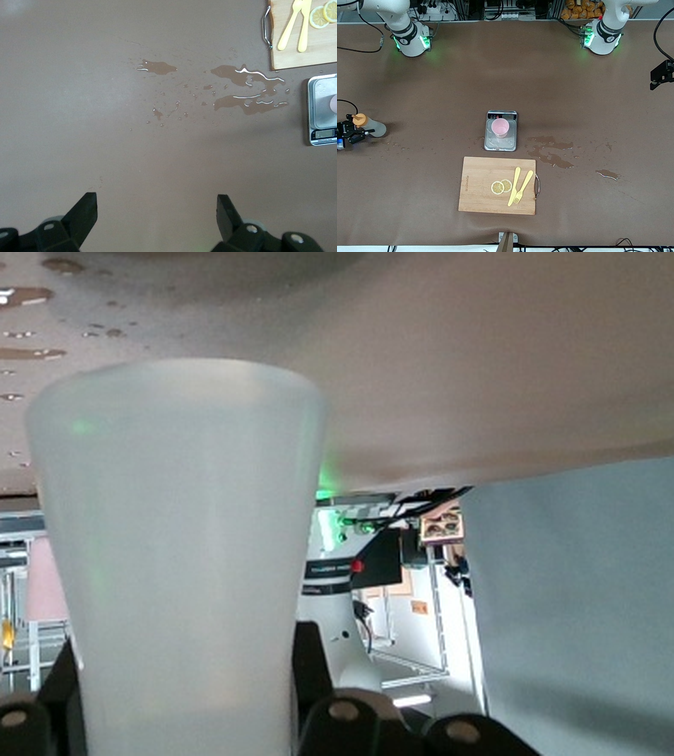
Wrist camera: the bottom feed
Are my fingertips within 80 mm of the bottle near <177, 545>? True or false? True.
